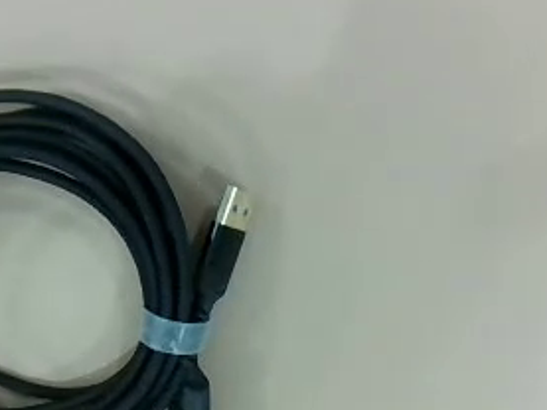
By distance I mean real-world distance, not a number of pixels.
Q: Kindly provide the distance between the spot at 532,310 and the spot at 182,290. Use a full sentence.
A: The 3D distance between the spot at 532,310 and the spot at 182,290 comes to 5 in.
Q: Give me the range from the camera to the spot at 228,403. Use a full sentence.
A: The estimated depth of the spot at 228,403 from the camera is 9 in.
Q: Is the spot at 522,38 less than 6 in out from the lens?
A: No
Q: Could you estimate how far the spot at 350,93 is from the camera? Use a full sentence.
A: From the lens, the spot at 350,93 is about 9 in away.
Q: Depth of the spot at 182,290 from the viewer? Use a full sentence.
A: As far as I can tell, the spot at 182,290 is 8 in from the camera.
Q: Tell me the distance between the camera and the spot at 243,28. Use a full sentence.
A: From the viewpoint of this photo, the spot at 243,28 is 9 in away.
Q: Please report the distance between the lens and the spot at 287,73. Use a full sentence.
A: Relative to the camera, the spot at 287,73 sits at a depth of 9 in.
